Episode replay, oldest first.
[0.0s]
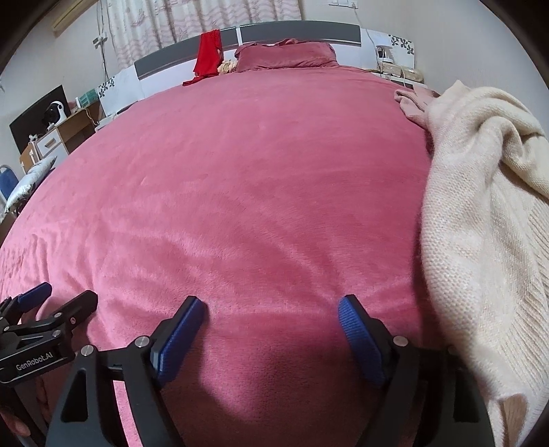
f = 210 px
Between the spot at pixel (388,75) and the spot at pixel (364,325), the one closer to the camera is the spot at pixel (364,325).
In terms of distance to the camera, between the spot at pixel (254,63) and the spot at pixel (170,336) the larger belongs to the spot at pixel (254,63).
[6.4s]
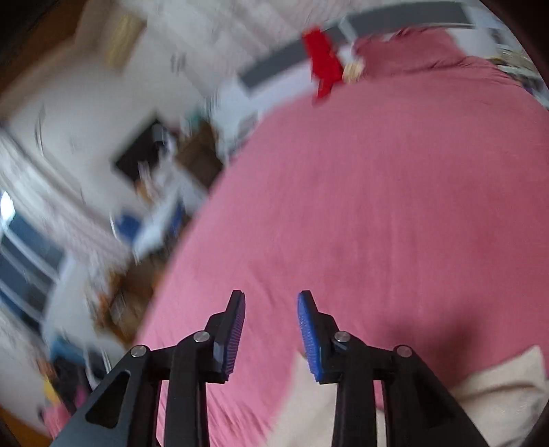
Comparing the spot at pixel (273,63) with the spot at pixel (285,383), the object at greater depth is the spot at pixel (273,63).
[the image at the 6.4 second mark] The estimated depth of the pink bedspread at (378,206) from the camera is 39.9 centimeters.
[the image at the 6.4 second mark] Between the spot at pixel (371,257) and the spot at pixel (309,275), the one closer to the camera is the spot at pixel (371,257).
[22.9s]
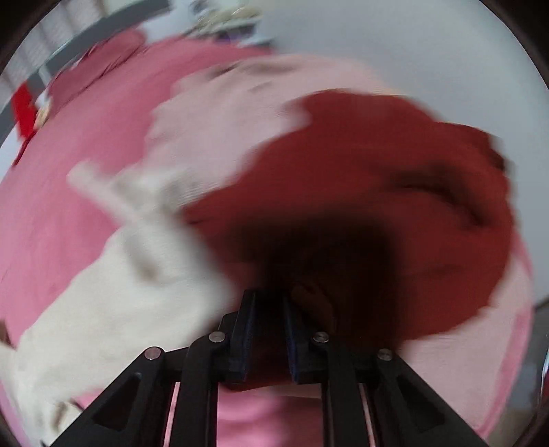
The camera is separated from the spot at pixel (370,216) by 13.4 centimeters.
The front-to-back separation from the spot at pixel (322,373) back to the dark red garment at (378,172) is 7.3 centimeters.
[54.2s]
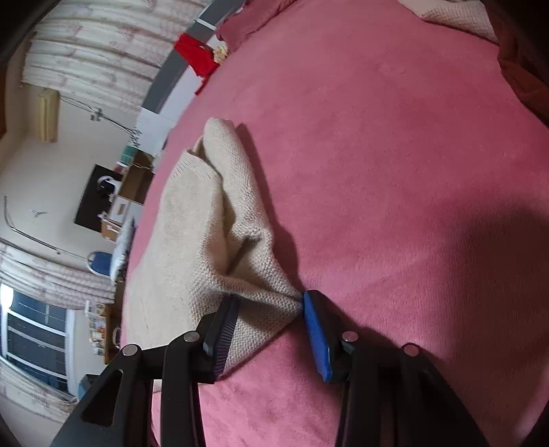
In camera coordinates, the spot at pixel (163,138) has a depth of 175.0 centimeters.
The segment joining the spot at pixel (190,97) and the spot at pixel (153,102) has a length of 35.6 centimeters.
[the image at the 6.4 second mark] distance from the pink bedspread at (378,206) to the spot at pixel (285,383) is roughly 39.0 centimeters
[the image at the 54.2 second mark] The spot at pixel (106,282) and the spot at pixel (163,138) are 151.6 centimeters apart.
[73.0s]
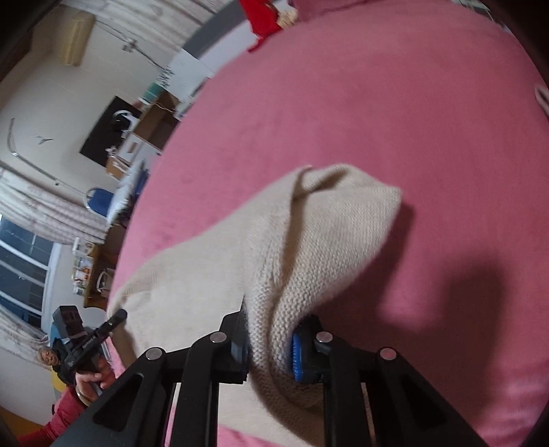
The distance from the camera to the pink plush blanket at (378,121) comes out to 15.8 centimeters.
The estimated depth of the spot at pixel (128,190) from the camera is 115.0 centimeters.
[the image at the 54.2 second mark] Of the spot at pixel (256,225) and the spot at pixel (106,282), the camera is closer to the spot at pixel (256,225).
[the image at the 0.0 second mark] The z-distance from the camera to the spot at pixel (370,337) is 7.2 centimeters.
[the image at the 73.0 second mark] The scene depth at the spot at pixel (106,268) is 127.5 centimeters.
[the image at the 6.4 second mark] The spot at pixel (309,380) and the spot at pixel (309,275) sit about 20.2 centimeters from each other.
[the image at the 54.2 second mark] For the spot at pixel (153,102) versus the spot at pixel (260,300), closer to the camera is the spot at pixel (260,300).
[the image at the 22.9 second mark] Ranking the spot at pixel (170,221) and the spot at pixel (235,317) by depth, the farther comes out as the spot at pixel (170,221).
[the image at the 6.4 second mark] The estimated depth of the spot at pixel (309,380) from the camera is 28.8 centimeters.
